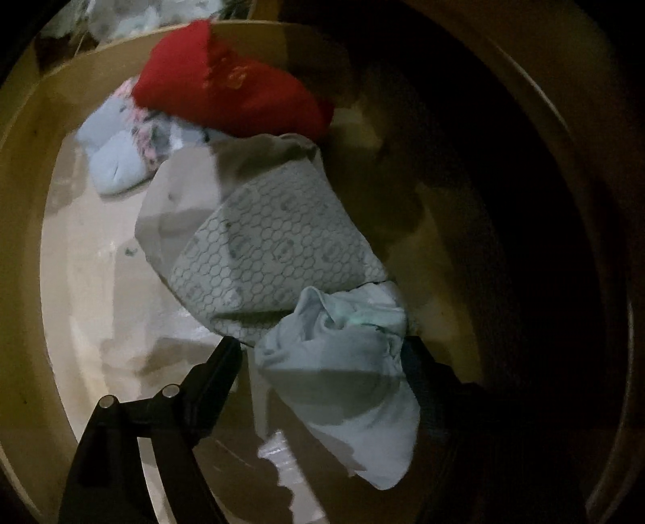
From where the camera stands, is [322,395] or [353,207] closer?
[322,395]

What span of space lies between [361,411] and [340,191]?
0.442 feet

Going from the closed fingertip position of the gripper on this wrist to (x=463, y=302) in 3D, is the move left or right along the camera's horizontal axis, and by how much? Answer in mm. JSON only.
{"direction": "right", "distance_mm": 100}

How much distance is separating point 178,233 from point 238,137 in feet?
0.214

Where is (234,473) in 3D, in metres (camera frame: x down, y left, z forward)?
(0.110, 0.048, 0.097)

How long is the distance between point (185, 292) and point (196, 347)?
1.48 inches

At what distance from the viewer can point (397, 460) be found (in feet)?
0.274

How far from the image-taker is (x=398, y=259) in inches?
6.53

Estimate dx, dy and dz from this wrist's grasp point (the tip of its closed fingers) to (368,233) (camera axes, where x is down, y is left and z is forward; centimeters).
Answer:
(-6.3, -3.0, 3.3)

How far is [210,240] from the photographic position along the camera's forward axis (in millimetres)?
88

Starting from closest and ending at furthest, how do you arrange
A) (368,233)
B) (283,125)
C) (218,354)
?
(218,354)
(283,125)
(368,233)

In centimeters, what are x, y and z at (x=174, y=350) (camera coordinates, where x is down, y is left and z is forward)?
(3.9, 7.5, 10.6)

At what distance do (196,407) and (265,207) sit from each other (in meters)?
0.076

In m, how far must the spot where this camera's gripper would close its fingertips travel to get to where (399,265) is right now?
0.076

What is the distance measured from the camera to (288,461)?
0.110 metres

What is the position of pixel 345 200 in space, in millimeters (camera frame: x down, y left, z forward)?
(-49, -16, 162)

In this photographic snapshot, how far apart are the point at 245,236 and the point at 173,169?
0.048 m

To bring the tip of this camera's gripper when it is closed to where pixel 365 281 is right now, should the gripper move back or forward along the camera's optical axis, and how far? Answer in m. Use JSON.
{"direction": "back", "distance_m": 0.021}

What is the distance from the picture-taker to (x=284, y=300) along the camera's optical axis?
0.314 feet

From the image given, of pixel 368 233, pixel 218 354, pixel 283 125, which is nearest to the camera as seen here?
pixel 218 354

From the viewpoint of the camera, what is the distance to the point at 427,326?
16.2 centimetres

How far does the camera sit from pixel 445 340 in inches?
6.51

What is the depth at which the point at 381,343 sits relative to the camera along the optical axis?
9.4cm

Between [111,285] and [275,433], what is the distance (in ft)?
0.396

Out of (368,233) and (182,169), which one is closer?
(182,169)

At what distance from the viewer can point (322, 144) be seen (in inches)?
6.65

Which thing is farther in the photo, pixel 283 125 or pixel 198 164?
pixel 283 125
